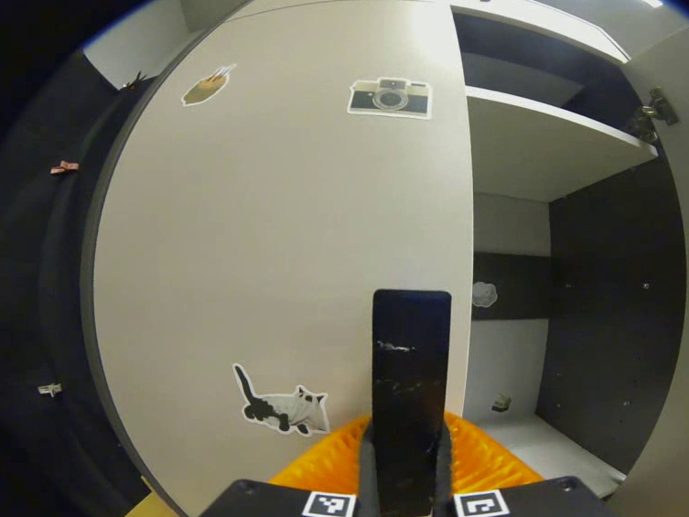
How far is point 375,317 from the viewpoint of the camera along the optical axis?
10.1 centimetres

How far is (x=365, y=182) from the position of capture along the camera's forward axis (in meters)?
0.14

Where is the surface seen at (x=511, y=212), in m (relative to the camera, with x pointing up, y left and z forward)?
(0.086, -0.252, 0.394)

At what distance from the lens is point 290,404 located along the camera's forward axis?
0.13 m

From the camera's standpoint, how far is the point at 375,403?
98mm

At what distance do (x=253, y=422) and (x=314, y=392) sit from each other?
0.05 m

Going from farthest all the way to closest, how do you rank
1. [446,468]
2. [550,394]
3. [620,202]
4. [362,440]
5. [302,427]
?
[550,394] → [620,202] → [302,427] → [362,440] → [446,468]

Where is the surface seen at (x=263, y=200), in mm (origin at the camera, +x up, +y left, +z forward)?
(34, 43, 145)

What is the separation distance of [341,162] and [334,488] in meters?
0.16

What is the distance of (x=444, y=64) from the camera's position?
145mm

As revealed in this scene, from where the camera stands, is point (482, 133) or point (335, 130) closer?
point (335, 130)

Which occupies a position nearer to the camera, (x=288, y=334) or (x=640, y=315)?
(x=288, y=334)

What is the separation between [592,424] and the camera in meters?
0.22

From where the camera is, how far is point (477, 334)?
1.260 ft

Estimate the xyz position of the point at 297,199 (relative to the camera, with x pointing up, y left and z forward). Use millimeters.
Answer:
(34, 24, 143)

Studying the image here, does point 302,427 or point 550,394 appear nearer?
point 302,427

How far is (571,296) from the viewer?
0.32 meters

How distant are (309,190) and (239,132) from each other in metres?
0.07

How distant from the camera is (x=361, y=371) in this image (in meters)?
0.13

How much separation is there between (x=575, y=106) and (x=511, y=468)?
48.6 cm

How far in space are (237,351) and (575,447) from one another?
450 mm

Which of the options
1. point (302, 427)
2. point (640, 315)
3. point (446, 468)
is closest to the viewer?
point (446, 468)

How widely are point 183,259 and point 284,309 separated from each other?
0.07m
